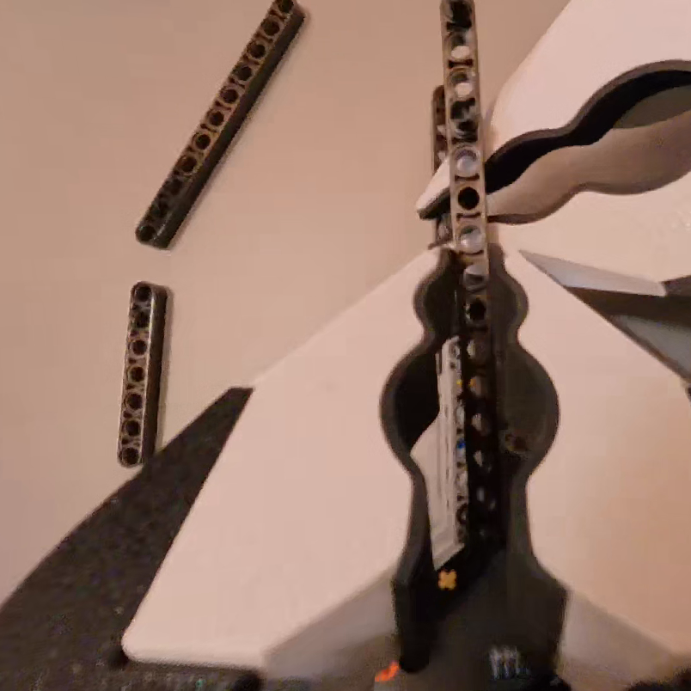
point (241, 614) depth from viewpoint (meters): 0.071
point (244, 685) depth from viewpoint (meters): 0.065
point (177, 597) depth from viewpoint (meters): 0.074
